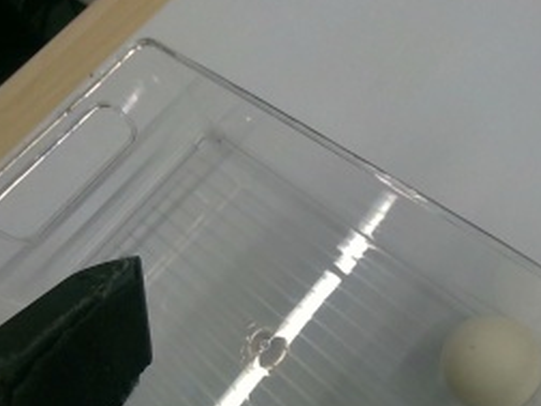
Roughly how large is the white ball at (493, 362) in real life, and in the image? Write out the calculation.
True size ≈ 3.8 cm
Edges: (459, 397), (527, 329)
Apparent size = √((527 − 459)² + (397 − 329)²) = 96 px
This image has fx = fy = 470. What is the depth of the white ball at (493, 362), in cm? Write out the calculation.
Distance from the camera = focal length × true size / apparent size = 470 × 3.8 / 96 = 18.6 cm
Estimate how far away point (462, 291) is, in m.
0.233
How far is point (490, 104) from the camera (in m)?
0.270
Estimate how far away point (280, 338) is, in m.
0.239
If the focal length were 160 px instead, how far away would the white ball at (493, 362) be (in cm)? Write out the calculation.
Distance from the camera = focal length × true size / apparent size = 160 × 3.8 / 96 = 6.3 cm
